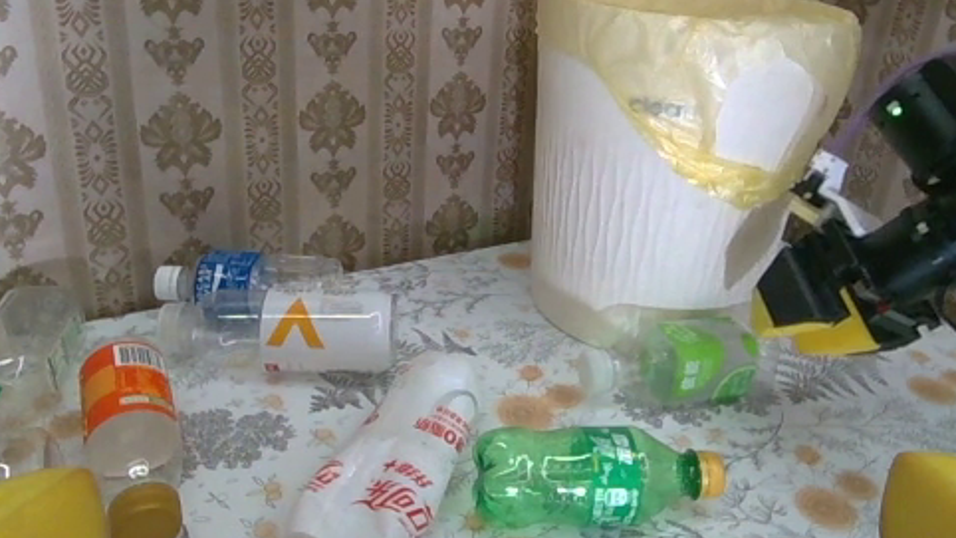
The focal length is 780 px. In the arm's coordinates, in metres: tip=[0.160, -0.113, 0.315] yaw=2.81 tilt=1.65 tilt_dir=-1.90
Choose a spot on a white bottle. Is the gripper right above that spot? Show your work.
White bottle: pixel (371, 501)
Going straight down, the gripper lands: below the image
Error right in the image ≈ -0.048 m
Error up in the image ≈ 0.287 m
Image right, in the arm's axes = (cos(yaw), sin(yaw)) = (cos(2.81), sin(2.81)) = (-0.946, 0.326)
Image up, in the arm's axes = (-sin(yaw), cos(yaw)) = (-0.326, -0.946)
Move = error right × image right + error up × image up = -0.048 × (-0.946, 0.326) + 0.287 × (-0.326, -0.946) = (-0.048, -0.287) m
Target = tip + move = (0.160, -0.113) + (-0.048, -0.287) = (0.112, -0.400) m
Distance to move = √((-0.048)² + (-0.287)²) = 0.291 m
Lined up (within 0.02 m)? 0.291 ≥ 0.02, so no
